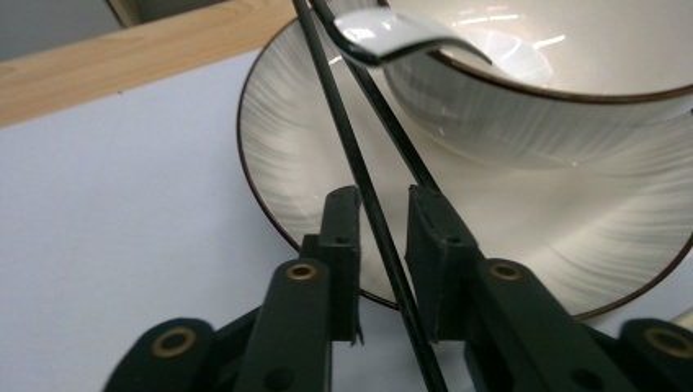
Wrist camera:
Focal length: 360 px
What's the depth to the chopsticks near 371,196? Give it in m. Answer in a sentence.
The range from the camera to the chopsticks near 371,196 is 0.099 m.
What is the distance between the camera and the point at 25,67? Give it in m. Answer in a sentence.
In camera coordinates, the point at 25,67 has a depth of 0.242 m.
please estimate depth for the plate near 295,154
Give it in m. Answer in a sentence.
The plate near 295,154 lies at roughly 0.156 m from the camera.
